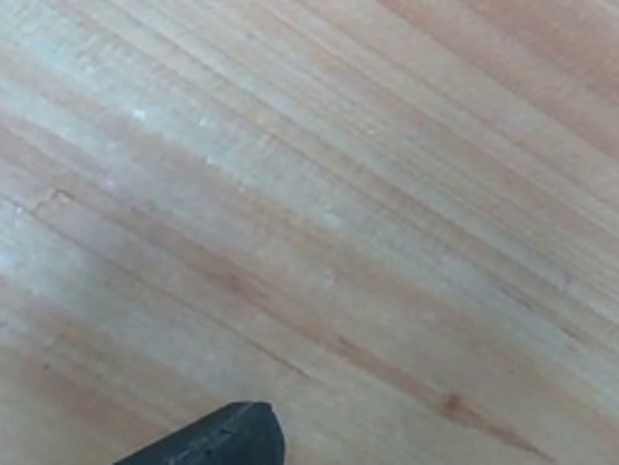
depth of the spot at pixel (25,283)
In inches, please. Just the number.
6.3

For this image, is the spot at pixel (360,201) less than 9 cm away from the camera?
No

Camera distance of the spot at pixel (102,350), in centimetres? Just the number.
15.9

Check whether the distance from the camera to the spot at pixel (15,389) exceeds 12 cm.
Yes

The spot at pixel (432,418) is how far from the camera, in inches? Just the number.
6.4

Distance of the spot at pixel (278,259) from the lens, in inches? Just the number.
6.4

